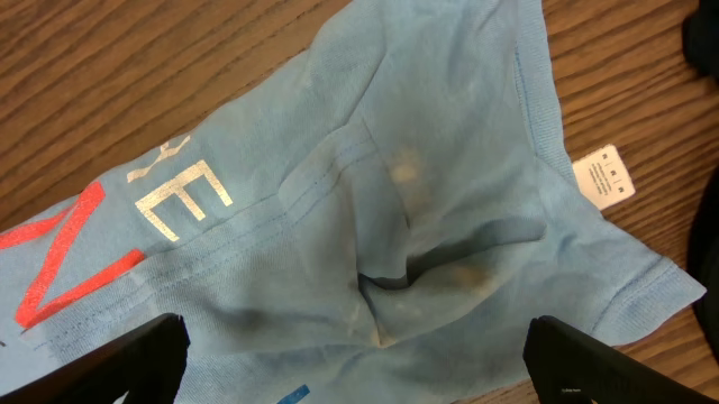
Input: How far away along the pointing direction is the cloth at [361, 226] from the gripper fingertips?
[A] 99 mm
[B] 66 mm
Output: B
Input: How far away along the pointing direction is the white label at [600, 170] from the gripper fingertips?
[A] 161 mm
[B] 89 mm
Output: B
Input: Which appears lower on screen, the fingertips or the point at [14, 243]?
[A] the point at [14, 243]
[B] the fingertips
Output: B
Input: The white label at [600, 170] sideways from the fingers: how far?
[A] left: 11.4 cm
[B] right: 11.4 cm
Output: B
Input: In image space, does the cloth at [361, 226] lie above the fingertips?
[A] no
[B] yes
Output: B
